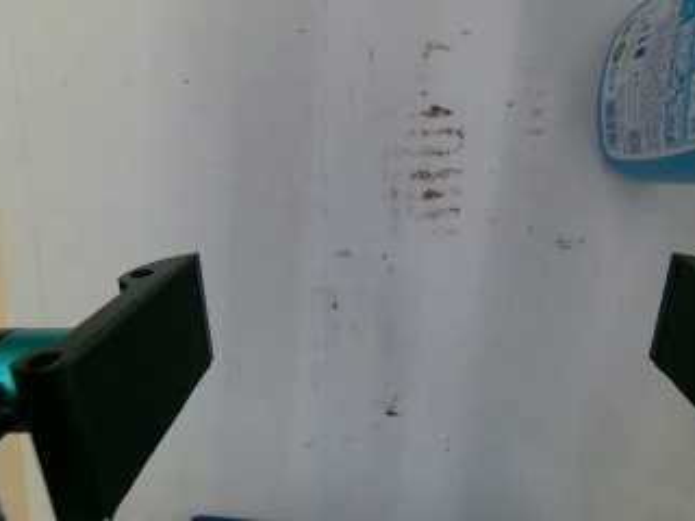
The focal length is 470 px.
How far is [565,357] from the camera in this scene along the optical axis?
0.270m

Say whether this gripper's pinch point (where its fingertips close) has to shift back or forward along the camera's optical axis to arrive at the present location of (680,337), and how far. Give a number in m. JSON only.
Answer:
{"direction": "back", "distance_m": 0.025}

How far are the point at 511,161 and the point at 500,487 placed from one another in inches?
7.97

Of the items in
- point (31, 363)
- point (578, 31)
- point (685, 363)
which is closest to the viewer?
point (31, 363)

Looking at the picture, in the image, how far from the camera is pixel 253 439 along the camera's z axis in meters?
0.307

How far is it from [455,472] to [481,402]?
50 millimetres

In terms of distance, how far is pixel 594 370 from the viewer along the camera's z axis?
26.9cm

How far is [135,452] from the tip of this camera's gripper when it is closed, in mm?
68

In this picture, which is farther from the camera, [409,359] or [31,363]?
[409,359]

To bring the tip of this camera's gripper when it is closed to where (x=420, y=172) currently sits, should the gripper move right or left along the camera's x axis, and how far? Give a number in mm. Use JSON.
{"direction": "right", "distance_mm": 22}

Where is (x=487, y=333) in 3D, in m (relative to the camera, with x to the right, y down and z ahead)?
(0.084, 0.043, 0.274)

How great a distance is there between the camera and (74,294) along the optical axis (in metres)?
0.306

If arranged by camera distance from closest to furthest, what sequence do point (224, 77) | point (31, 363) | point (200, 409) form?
point (31, 363) → point (224, 77) → point (200, 409)

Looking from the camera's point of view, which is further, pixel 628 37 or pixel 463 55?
pixel 463 55

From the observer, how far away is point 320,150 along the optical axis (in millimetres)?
269

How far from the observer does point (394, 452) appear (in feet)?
0.970

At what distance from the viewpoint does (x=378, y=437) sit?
0.969 feet

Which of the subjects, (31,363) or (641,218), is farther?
(641,218)

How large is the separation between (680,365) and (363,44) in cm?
22.5

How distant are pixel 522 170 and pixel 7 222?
308 millimetres

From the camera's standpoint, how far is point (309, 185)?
0.273 m

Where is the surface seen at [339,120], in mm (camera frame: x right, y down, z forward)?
(-4, -78, 265)

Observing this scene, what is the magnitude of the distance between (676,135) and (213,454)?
310 mm

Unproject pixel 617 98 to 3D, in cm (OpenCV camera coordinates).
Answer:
(13.1, -7.8, 21.6)

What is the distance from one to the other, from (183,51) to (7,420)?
24.8cm

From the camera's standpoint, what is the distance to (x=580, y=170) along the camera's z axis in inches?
9.88

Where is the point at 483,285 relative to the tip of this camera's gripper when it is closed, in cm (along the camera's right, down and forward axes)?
(6.0, 0.7, 15.7)
